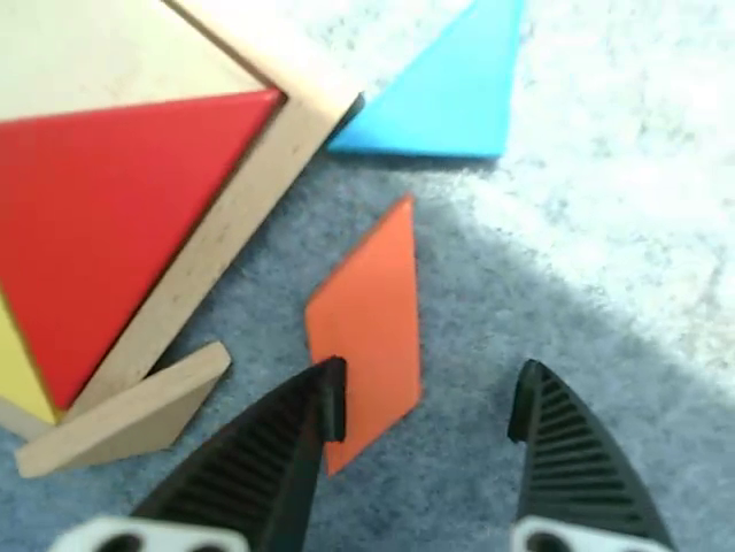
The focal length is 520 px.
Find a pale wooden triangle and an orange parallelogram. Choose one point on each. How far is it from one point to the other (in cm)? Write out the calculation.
Pale wooden triangle: at (126, 415), depth ≈ 12.0 cm
Orange parallelogram: at (368, 328), depth ≈ 12.0 cm
Difference in the image plane ≈ 5.9 cm
Depth difference = 12.0 − 12.0 = 0.0 cm
Total distance = √(difference in the image plane² + depth difference²) = √(5.9² + 0.0²) = 5.9 cm
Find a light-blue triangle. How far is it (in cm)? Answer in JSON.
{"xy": [449, 92], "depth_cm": 9.7}
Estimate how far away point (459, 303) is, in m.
0.124
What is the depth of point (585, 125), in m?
0.107
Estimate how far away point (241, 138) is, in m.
0.099
